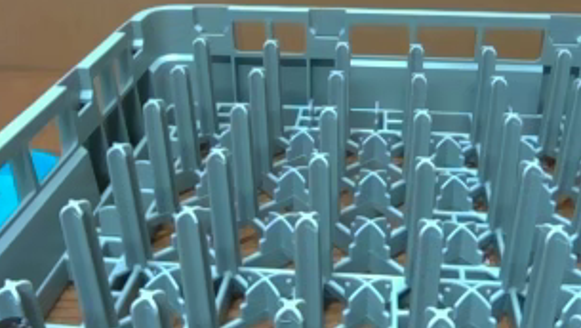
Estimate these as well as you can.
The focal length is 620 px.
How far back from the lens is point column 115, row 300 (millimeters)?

About 340 mm.

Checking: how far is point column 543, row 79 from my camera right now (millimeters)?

Depth: 454 mm.

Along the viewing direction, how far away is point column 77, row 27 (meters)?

Maybe 0.628 m.

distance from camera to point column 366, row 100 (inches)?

The depth is 19.4 in.

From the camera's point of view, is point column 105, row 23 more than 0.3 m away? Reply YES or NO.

YES

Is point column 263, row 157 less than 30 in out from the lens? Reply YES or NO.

YES

